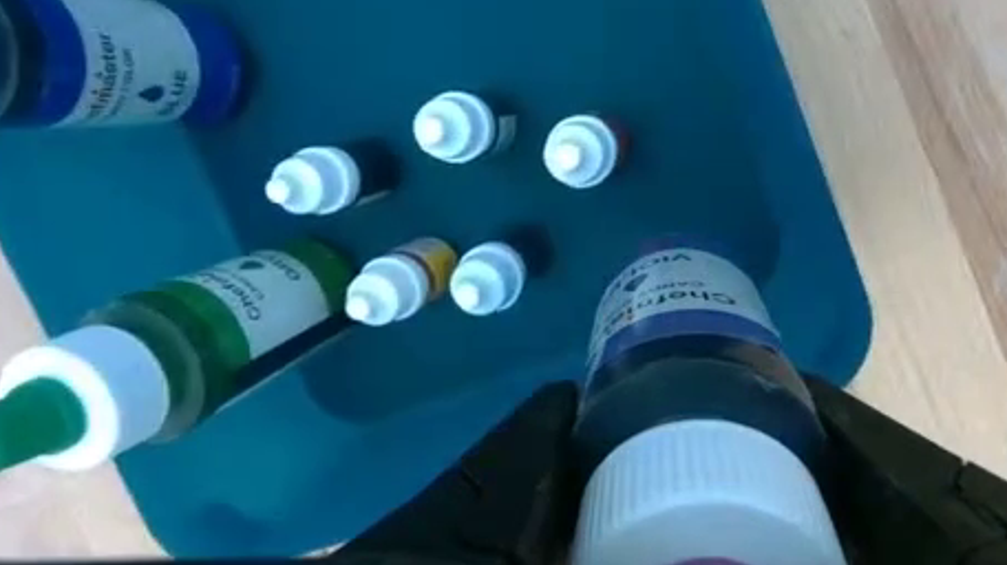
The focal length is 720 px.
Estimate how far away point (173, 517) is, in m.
0.18
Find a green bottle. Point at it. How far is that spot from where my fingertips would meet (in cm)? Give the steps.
Where the fingertips would meet: pixel (675, 397), depth ~ 11.0 cm
Green bottle: pixel (120, 385), depth ~ 14.3 cm
Forward = object depth - fingertip depth = 14.3 - 11.0 = 3.3 cm
Right of the fingertips ~ -10.8 cm
Down from the fingertips ~ 0.4 cm
Total distance = sqrt(forward**2 + right**2 + down**2) = sqrt(3.3**2 + (-10.8)**2 + 0.4**2) = 11.3 cm
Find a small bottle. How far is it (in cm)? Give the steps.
Position in the image: (405, 279)
Edge pixels: (388, 255), (415, 313)
Span in the image = sqrt((415 - 388)**2 + (313 - 255)**2) = 64 px
Real span ~ 1.7 cm
Distance from the camera = focal length * real span / span in the image = 720 * 1.7 / 64 = 19.1 cm
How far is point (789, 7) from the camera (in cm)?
19.5
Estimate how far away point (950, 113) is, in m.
0.20
